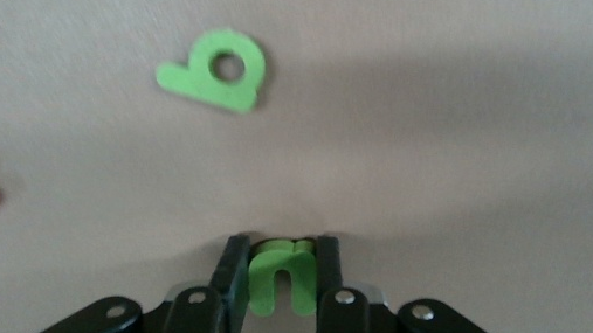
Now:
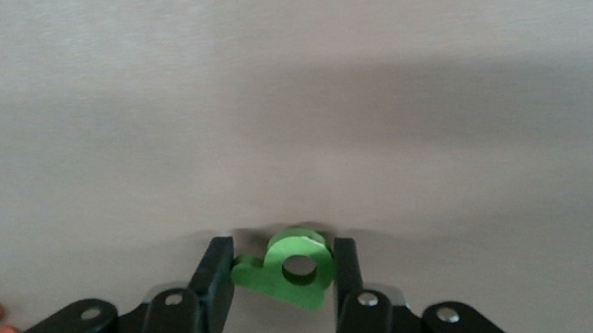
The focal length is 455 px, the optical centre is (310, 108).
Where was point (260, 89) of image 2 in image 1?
out of view
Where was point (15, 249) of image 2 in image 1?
out of view
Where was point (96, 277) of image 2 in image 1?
[50, 93]
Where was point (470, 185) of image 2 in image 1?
out of view
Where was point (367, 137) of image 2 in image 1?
out of view
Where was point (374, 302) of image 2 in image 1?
on the gripper
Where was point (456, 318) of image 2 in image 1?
on the gripper
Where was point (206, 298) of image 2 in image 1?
on the gripper
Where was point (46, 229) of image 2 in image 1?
out of view
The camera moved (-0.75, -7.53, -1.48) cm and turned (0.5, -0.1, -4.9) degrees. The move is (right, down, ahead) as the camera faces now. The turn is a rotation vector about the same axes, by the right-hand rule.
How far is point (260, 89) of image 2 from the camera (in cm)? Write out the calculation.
In image 1: out of view, so can't triangulate
Estimated depth ≈ 16.0 cm
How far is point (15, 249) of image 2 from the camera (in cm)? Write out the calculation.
In image 1: out of view, so can't triangulate
Estimated depth ≈ 16.9 cm
